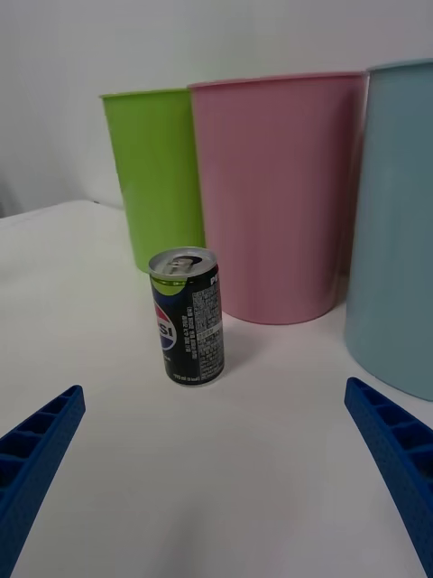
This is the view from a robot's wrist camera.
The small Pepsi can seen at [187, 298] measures 5.0 centimetres across.
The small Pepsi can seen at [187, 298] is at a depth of 25.2 centimetres.
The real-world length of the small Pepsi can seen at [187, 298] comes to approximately 11.2 centimetres.
